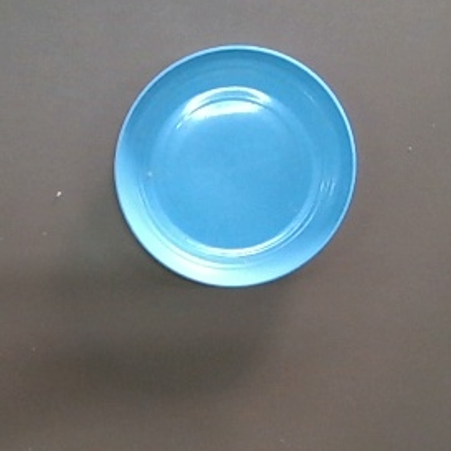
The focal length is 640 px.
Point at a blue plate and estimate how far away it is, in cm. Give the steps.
Position in the image: (237, 149)
Endpoints: (114, 166), (356, 166)
Size in pixels = 356 - 114 = 242 px
Actual size ~ 19.8 cm
Distance = focal length * actual size / size in pixels = 640 * 19.8 / 242 = 52.4 cm
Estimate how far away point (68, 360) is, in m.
0.585
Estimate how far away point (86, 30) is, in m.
0.534
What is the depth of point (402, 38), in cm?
53.1
